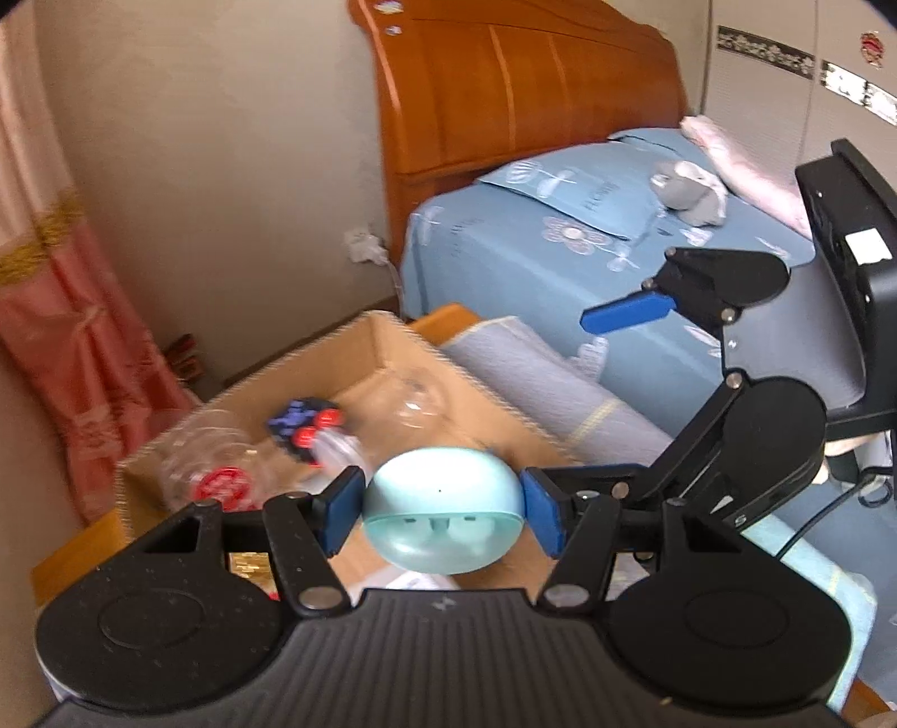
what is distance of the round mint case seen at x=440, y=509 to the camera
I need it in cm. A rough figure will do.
13 centimeters
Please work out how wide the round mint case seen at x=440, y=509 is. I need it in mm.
53 millimeters
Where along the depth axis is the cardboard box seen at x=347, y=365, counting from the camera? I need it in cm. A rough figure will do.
35 centimeters
